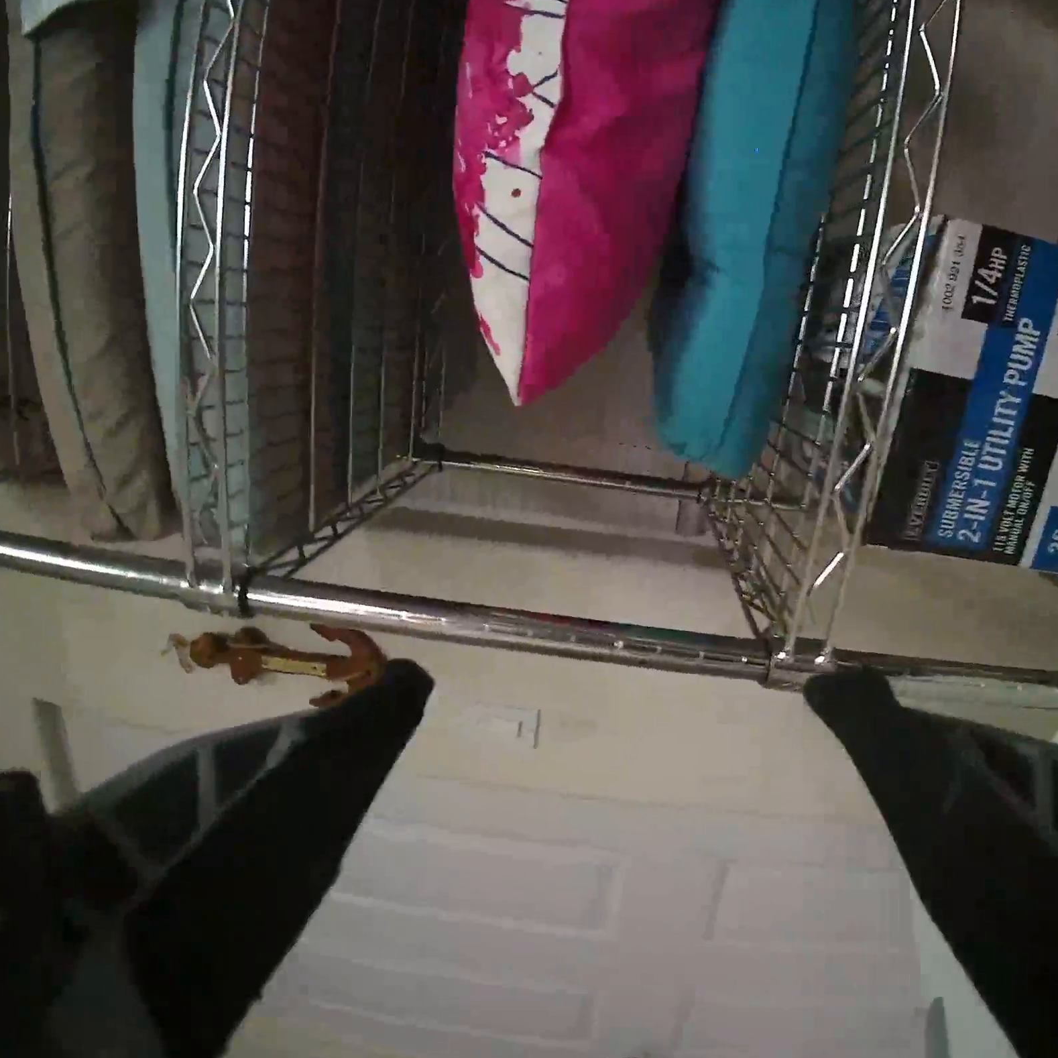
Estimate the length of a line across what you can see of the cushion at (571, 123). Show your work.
Actual size ~ 14.7 cm
Edges: (457, 98), (686, 149)
Size in pixels = sqrt((686 - 457)**2 + (149 - 98)**2) = 235 px
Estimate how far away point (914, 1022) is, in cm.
122.3
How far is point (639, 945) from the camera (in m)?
1.158
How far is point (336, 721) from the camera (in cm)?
9.0
